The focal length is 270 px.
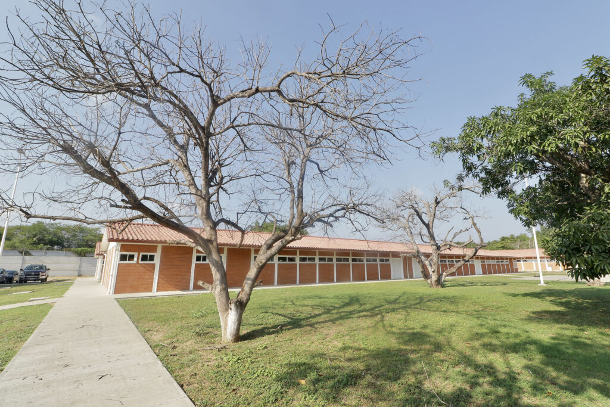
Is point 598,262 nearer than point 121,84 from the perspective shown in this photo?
No

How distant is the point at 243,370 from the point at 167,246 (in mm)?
13855

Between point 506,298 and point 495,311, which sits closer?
point 495,311

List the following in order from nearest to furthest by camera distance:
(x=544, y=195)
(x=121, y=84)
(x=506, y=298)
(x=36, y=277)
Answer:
(x=121, y=84), (x=544, y=195), (x=506, y=298), (x=36, y=277)

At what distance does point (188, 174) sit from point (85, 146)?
2.10m

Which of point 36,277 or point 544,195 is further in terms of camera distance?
point 36,277

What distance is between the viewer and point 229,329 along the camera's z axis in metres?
5.66

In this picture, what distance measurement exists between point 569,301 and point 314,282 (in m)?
15.4

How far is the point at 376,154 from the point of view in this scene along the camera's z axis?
17.2 ft

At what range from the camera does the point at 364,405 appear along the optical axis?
3.19 m

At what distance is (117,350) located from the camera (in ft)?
17.1

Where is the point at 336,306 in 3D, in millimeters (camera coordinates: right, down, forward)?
(1170, 3855, 10141)

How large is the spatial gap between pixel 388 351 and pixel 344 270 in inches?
782

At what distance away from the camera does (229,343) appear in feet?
18.4

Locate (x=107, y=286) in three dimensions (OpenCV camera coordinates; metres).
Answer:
(-12.36, 5.22, 16.97)

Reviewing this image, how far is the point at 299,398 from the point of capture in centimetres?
335

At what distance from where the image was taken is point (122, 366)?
14.6 feet

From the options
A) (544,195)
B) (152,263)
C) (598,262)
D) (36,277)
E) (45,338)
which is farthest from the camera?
(36,277)

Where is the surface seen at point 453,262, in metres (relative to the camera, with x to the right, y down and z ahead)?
(18.74, 7.46, 34.31)

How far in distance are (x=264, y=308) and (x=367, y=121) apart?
7.60 meters

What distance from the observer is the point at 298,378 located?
13.0 feet

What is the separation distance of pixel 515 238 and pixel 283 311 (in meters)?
85.1

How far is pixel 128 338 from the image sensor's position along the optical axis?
603 centimetres
